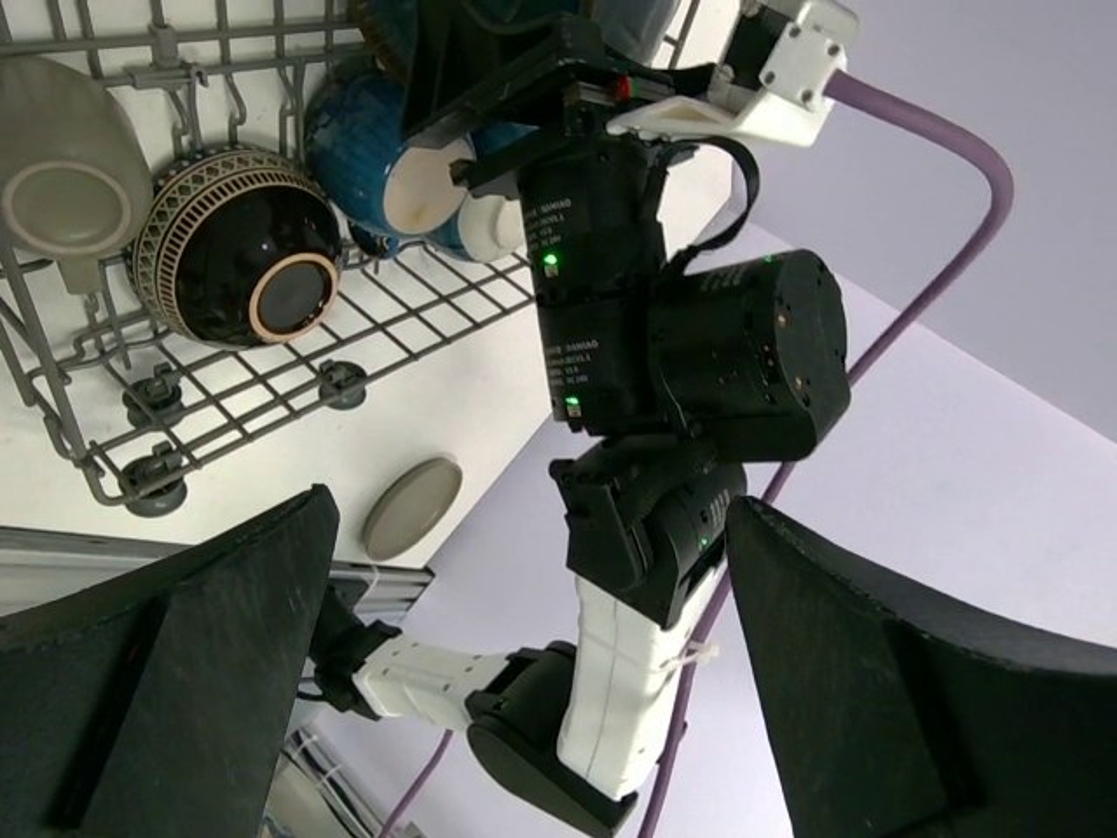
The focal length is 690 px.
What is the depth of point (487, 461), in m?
0.905
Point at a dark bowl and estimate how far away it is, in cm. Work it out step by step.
Position in the image: (238, 245)
Edges: (207, 340), (280, 155)
Size in the image = √((280 - 207)² + (340 - 155)²) = 199 px
True size ≈ 10.2 cm
Distance from the camera = focal length × true size / size in the image = 690 × 10.2 / 199 = 35.4 cm
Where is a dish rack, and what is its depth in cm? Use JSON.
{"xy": [219, 70], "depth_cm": 31.9}
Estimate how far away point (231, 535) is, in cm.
11.4
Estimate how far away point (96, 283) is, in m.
0.293
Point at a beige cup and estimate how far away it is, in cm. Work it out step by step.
Position in the image: (75, 178)
Edges: (75, 70), (75, 292)
Size in the image = 292 - 70 = 222 px
True size ≈ 8.7 cm
Distance from the camera = focal length × true size / size in the image = 690 × 8.7 / 222 = 27.0 cm
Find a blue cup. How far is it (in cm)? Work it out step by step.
Position in the image: (390, 187)
Edges: (311, 104), (452, 214)
Size in the image = √((452 - 311)² + (214 - 104)²) = 179 px
True size ≈ 9.4 cm
Distance from the camera = focal length × true size / size in the image = 690 × 9.4 / 179 = 36.2 cm
